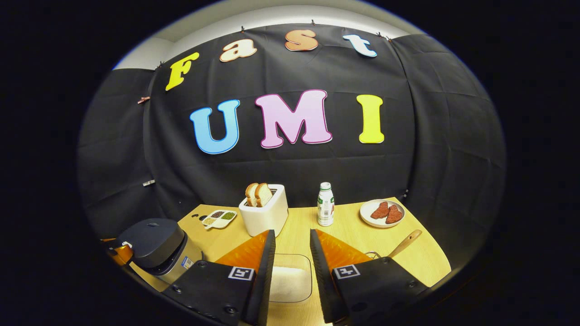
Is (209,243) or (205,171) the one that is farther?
(205,171)

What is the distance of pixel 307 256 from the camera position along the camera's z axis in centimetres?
37.8

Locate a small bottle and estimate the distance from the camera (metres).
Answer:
[325,204], 0.502 metres

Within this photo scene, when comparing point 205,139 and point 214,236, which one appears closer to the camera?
point 214,236

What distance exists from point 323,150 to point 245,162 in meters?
0.413

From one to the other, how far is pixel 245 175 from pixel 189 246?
20.58 inches

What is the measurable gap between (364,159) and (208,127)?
890 millimetres

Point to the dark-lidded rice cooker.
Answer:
(156, 249)

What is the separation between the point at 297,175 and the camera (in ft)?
2.524

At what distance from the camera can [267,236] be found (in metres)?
0.127

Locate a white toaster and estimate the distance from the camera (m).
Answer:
(266,213), 0.445 m

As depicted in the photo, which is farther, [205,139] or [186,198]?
[186,198]

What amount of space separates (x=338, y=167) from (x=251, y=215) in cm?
53.2

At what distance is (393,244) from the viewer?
331 millimetres

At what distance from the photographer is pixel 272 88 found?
2.132ft

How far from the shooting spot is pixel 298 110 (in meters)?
0.684

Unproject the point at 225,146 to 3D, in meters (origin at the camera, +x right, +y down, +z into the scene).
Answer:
(-0.352, -0.123, 0.708)

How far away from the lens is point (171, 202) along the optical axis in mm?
765

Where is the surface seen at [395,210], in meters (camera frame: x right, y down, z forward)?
(0.453, 0.220, 0.493)

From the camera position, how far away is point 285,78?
0.638 m
